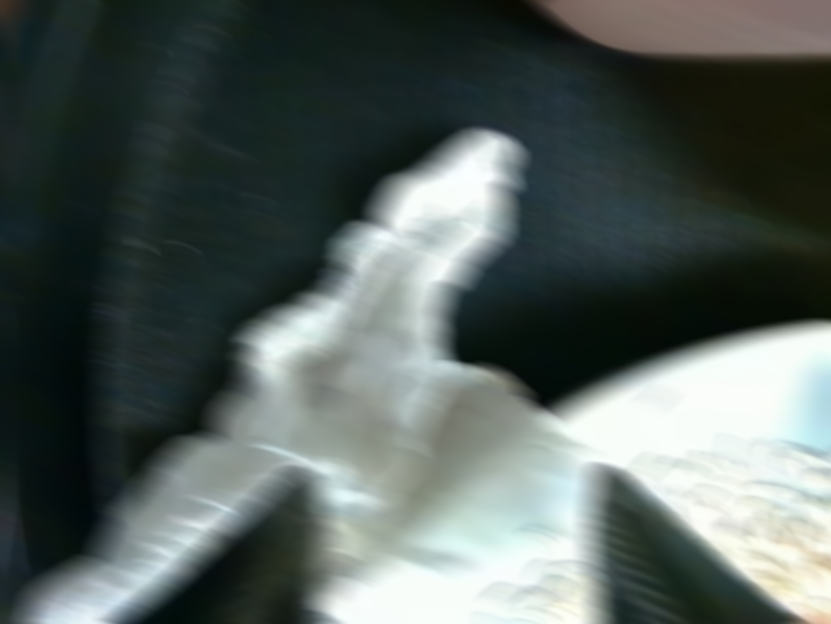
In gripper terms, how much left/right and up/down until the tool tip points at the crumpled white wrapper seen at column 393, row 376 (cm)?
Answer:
1.1cm left, then 0.9cm up
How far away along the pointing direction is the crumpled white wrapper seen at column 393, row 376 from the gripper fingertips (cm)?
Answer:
2.0cm
